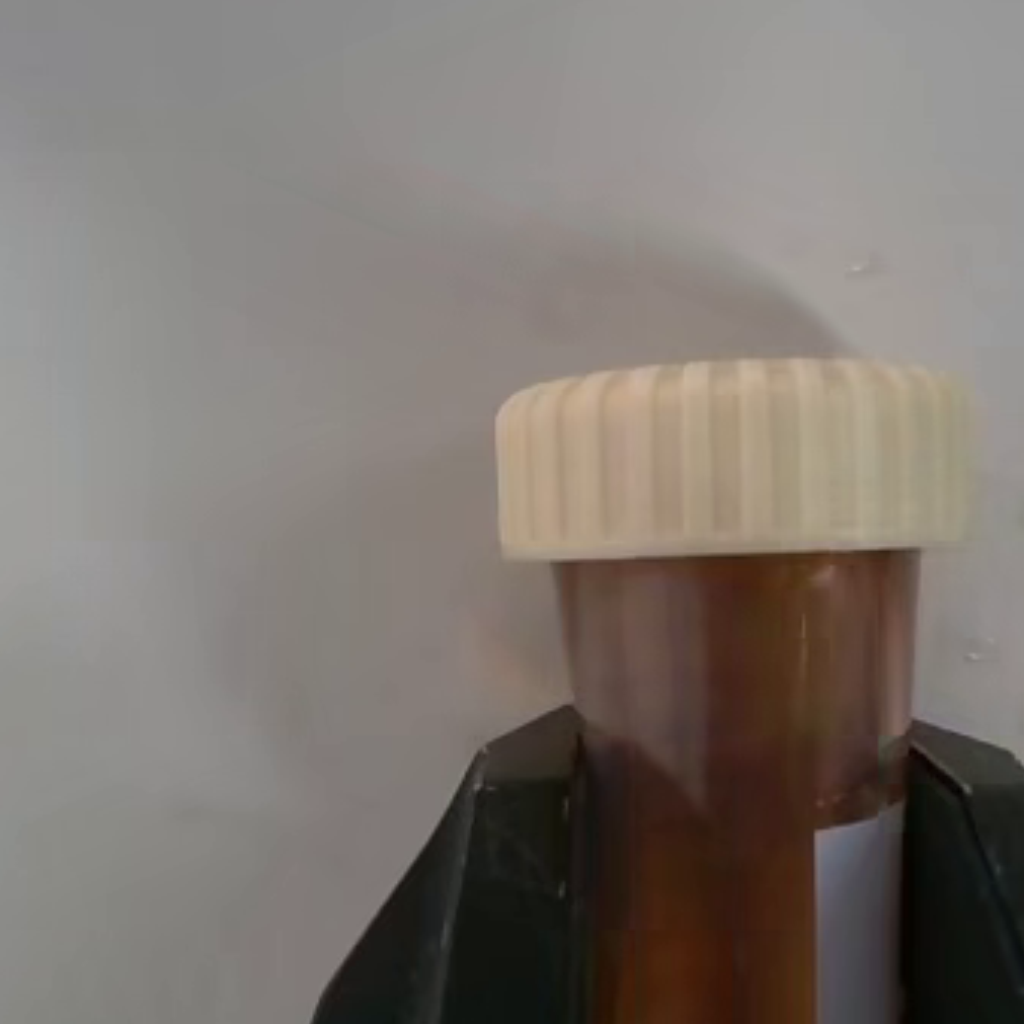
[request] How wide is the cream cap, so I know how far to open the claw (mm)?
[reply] 12 mm
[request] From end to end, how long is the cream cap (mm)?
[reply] 31 mm
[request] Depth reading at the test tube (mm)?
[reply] 73 mm
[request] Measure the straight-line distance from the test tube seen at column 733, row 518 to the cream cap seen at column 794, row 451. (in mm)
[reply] 5 mm
